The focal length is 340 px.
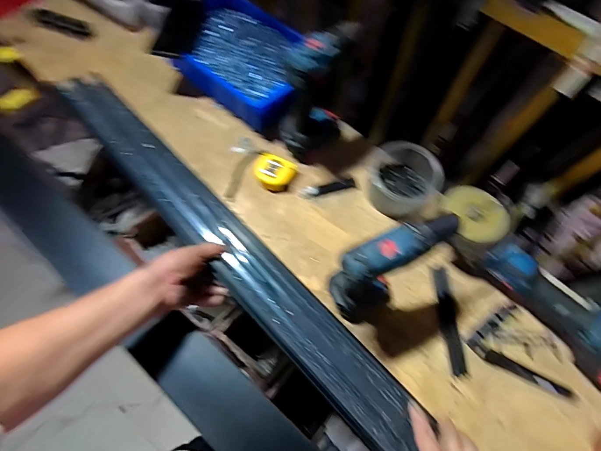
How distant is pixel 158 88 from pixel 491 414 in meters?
0.847

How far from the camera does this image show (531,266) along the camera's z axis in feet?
1.685

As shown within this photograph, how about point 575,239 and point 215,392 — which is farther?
point 575,239

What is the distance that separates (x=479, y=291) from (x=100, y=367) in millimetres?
1393

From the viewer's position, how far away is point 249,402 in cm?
52.7

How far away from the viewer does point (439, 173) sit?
575 mm

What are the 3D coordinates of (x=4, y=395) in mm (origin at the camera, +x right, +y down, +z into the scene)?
(-290, 166, 330)

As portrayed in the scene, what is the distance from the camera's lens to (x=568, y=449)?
48.9 cm

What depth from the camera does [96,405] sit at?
51.46 inches

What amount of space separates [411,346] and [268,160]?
40.7 centimetres

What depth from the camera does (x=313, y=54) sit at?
18.55 inches

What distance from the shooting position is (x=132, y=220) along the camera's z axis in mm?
1236

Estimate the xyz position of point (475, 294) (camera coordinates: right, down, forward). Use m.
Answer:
(0.298, 0.116, 0.572)

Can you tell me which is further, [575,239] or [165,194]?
[575,239]

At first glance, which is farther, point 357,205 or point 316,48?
point 357,205

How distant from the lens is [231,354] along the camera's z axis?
35.41 inches

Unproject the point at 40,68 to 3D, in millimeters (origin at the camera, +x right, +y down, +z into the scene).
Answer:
(-678, -407, 876)

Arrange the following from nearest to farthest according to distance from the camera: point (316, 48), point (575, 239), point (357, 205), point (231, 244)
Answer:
point (316, 48), point (231, 244), point (357, 205), point (575, 239)

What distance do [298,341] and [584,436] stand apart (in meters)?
0.439

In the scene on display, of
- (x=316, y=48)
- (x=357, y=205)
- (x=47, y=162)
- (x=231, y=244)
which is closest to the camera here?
(x=316, y=48)

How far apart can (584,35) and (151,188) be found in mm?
699

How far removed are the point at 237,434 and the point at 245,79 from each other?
635mm

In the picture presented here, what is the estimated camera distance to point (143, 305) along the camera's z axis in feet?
1.392
